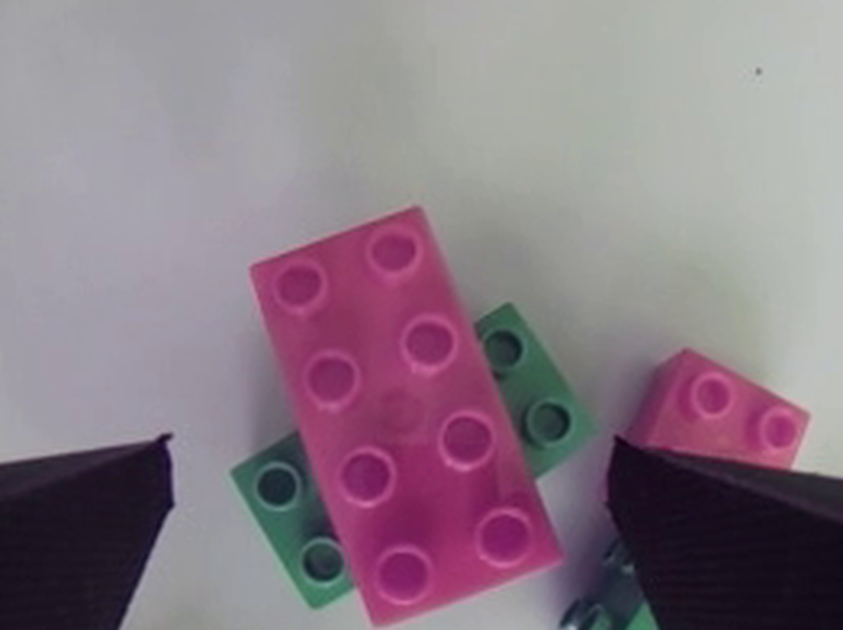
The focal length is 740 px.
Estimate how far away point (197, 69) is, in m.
0.182
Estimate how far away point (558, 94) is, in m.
0.175
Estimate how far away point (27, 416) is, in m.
0.155
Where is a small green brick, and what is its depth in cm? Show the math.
Position in the image: (551, 422)
Edge pixels: (493, 310), (565, 453)
Size in pixels = √((565 − 493)² + (453 − 310)²) = 160 px
Real size ≈ 3.0 cm
Distance from the camera = focal length × real size ÷ size in pixels = 740 × 3.0 ÷ 160 = 13.9 cm
